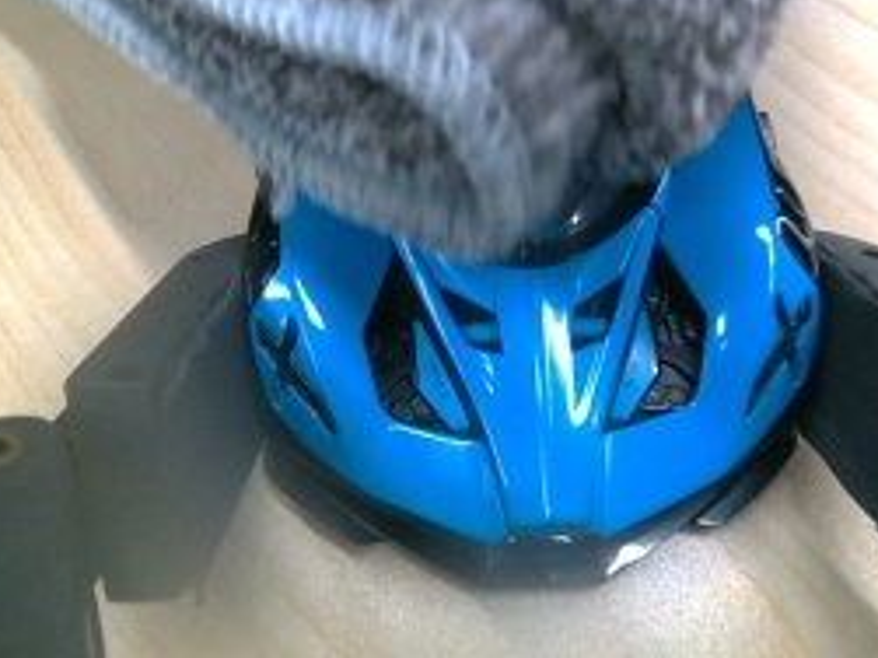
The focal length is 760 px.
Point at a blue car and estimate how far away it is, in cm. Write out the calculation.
Pixel: (529, 400)
Edge pixels: (274, 424), (821, 307)
Size in pixels = sqrt((821 - 274)^2 + (424 - 307)^2) = 559 px
True size: about 5.6 cm
Distance from the camera = focal length * true size / size in pixels = 760 * 5.6 / 559 = 7.6 cm
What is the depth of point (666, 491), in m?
0.070
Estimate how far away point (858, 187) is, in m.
0.120
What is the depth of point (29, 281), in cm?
11.4
